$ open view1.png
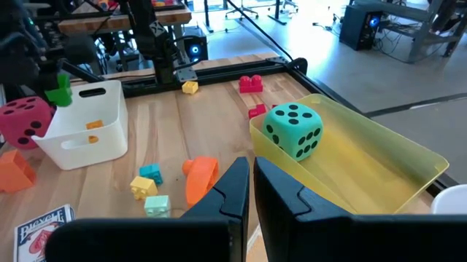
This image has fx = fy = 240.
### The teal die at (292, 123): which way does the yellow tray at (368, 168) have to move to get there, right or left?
left

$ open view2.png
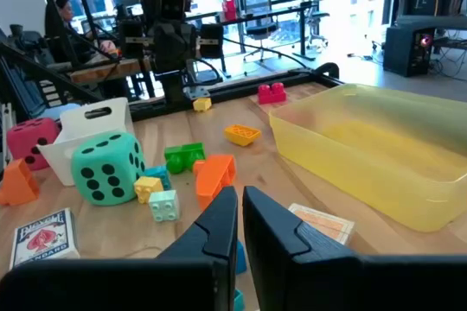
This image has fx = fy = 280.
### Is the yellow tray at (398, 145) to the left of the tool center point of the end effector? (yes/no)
no

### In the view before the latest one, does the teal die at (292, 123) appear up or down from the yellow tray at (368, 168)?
up

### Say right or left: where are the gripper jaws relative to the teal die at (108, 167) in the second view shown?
right

